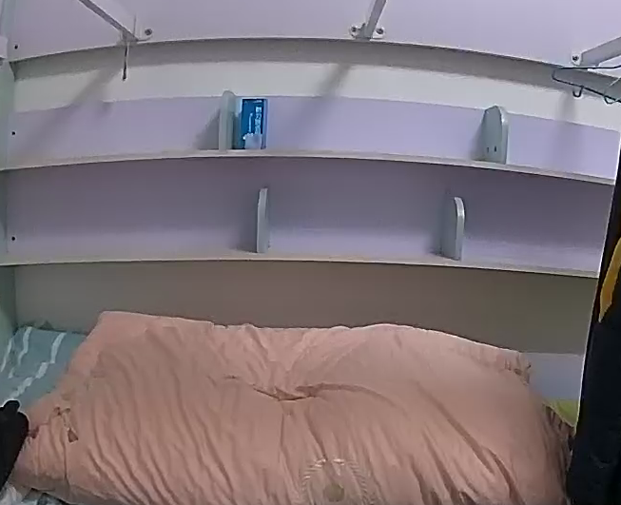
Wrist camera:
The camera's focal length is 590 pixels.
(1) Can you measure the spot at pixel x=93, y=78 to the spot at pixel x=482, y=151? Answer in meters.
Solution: That's roughly 1.010 m.
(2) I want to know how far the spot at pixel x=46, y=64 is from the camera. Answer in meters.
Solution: The camera is 1.422 m from the spot at pixel x=46, y=64.
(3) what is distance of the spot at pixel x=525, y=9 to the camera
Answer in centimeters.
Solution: 137.8 cm.
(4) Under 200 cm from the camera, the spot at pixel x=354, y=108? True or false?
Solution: true
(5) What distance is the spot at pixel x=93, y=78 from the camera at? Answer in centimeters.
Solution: Roughly 142.9 cm.
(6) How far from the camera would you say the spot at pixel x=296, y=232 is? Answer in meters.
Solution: Depth: 1.429 m.
